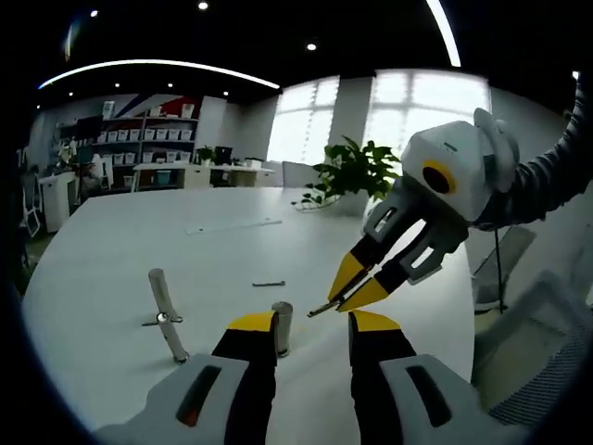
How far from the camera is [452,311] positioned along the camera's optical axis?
271mm

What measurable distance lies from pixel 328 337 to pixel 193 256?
10.88 inches

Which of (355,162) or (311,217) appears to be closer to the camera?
(311,217)

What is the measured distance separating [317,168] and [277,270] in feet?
2.093

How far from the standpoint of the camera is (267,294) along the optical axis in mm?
271

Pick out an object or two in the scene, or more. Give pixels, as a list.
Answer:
- metal pin [282,325]

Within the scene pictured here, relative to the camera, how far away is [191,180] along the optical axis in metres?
2.327

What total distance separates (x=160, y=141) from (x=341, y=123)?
4.045 meters

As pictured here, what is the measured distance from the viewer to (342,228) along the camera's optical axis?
659 mm

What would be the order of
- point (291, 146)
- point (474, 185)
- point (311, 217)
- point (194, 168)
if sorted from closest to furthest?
point (474, 185)
point (311, 217)
point (194, 168)
point (291, 146)

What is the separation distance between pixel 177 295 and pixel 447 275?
1.906 feet

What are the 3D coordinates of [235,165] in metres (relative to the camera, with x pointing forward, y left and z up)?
(3.457, 1.398, 1.187)

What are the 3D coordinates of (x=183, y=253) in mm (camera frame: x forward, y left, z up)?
(320, 240, -50)

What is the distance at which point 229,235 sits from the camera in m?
0.441

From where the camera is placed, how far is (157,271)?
0.526ft

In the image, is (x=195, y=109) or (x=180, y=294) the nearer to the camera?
(x=180, y=294)

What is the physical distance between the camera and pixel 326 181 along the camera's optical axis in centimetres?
85.5

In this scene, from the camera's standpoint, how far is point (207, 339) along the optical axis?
167 millimetres
